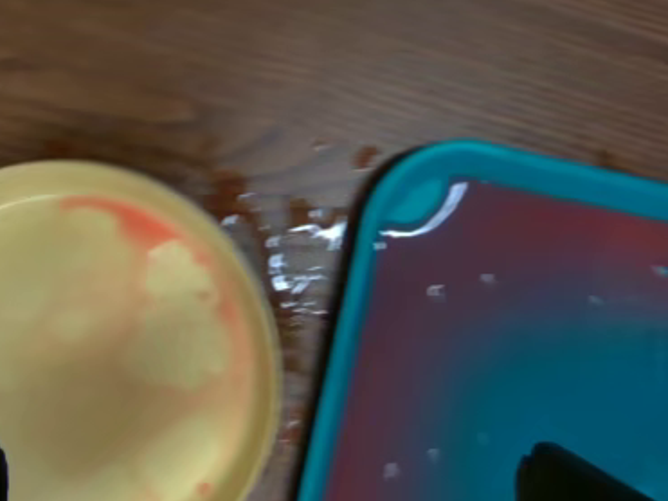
Estimate depth: the plate @ (x=47, y=368). It's about 0.256 m away.
The point at (x=107, y=345) from the plate @ (x=47, y=368), distance? Close to 0.029 m.
distance from camera to the point at (x=256, y=101)? It's roughly 0.280 m from the lens.
